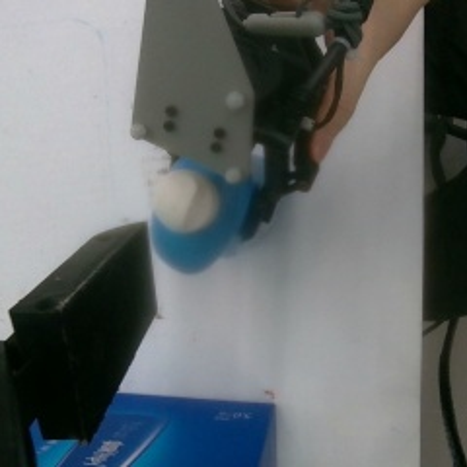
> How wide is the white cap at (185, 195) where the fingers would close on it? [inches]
1.4
